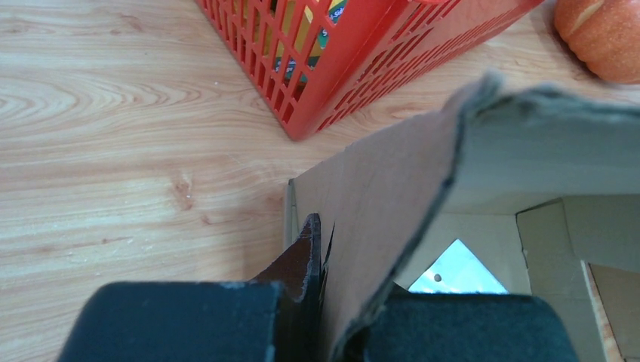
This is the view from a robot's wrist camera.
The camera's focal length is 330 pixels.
**Question:** Is the point at (41, 334) nearer the camera than the point at (215, 35), or is it the reverse?
**Answer:** The point at (41, 334)

**Question:** Looking at this photo, is the point at (39, 40) farther from the camera than the point at (61, 259)?
**Answer:** Yes

**Question:** How far away does the point at (470, 262) sit from the point where this was shot (cm)?
**Answer:** 34.1 cm

**Question:** camera to the point at (20, 213) longer than camera to the point at (127, 128)?
**Answer:** No

**Question:** Please give distance of the point at (61, 259) from the point at (127, 128). Answer in cm.
**Answer:** 11.6 cm

